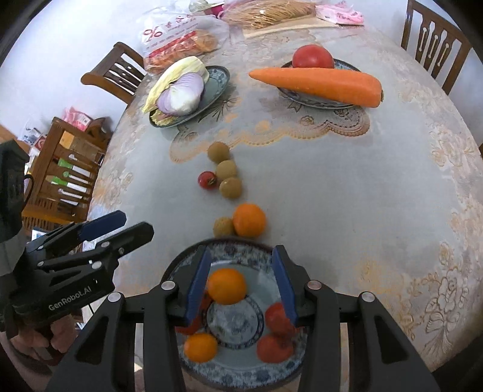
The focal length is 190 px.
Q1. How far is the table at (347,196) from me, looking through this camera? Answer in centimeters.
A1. 17.2

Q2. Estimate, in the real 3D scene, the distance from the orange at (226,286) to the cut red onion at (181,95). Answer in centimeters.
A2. 27.8

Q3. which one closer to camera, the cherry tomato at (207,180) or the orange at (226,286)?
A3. orange

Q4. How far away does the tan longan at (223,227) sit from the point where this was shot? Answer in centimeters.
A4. 18.2

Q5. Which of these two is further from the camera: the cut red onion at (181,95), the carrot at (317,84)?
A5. cut red onion

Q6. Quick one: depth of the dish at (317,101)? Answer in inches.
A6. 8.4

